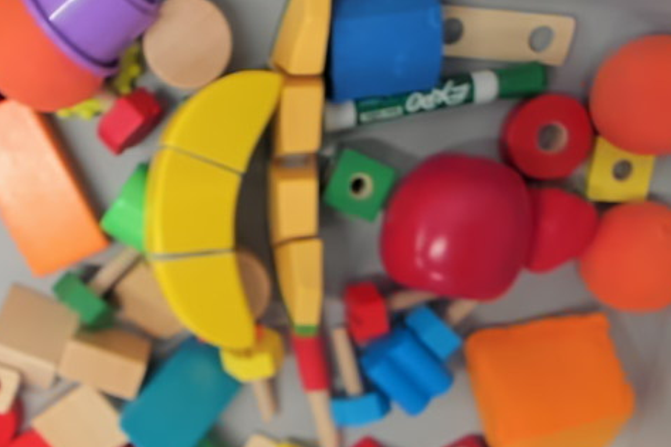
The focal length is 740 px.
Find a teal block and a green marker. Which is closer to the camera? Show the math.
Teal block: at (189, 390), depth: about 41.5 cm
Green marker: at (527, 78), depth: about 37.7 cm
Compare the depths: 37.7 < 41.5
Closer: green marker
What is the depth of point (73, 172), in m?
0.408
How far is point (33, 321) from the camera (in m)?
0.420
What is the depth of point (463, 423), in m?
0.449
